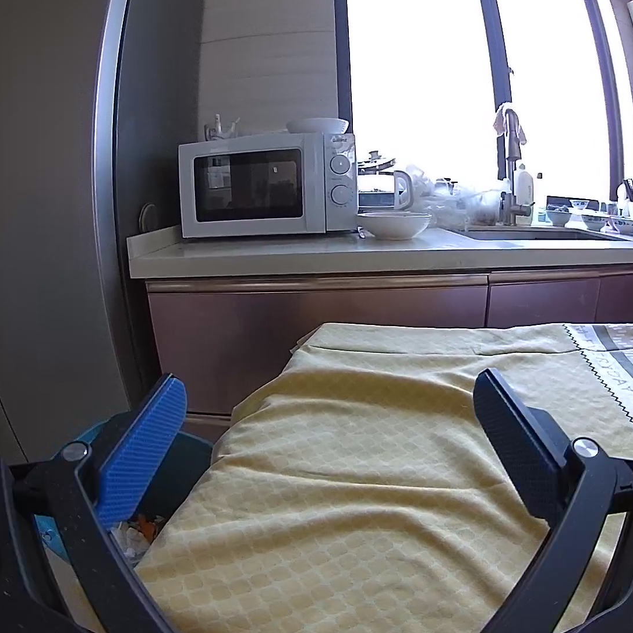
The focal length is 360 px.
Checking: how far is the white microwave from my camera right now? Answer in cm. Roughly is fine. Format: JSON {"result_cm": 84}
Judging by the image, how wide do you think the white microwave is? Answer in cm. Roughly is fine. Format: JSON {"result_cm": 25}
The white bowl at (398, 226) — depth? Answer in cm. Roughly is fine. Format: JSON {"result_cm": 82}
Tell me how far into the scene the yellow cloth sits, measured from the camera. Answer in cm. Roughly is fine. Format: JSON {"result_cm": 19}
